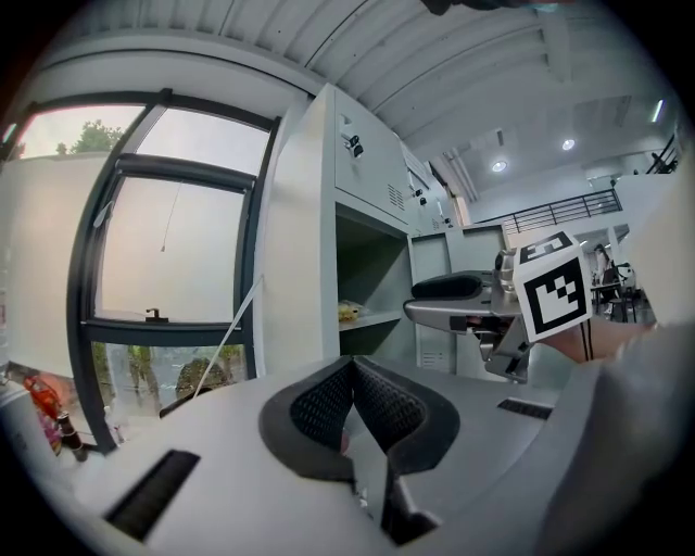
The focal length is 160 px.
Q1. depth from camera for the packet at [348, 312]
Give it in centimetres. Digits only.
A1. 30.4

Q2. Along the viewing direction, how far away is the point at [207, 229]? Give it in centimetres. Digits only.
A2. 66.2

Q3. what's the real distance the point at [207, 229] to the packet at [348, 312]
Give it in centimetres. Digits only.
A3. 85.3

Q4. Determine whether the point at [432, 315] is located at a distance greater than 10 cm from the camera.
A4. Yes.

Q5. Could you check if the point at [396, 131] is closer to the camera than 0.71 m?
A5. No.

